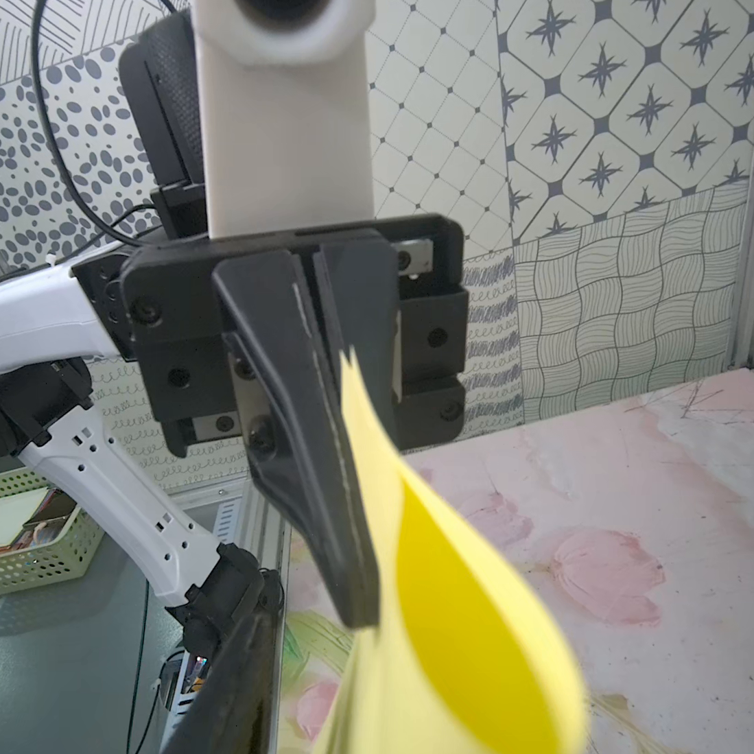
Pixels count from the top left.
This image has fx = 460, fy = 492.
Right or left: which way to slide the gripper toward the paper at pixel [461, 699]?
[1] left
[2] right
2
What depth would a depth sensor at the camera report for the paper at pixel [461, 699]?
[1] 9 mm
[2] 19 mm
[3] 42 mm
3
